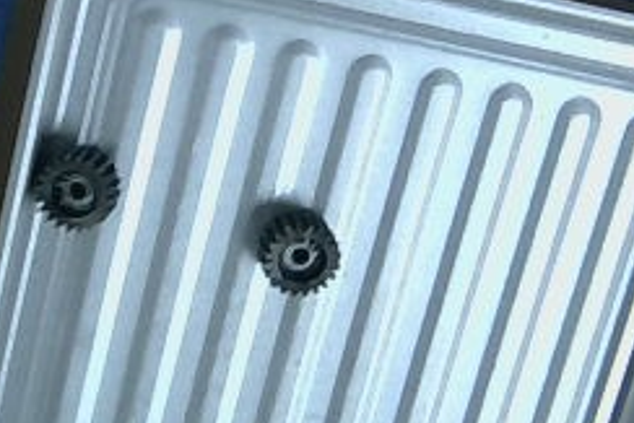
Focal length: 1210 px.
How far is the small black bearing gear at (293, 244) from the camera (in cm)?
32.1
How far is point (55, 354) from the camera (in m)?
0.340
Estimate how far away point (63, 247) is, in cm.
33.2
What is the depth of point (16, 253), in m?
0.325
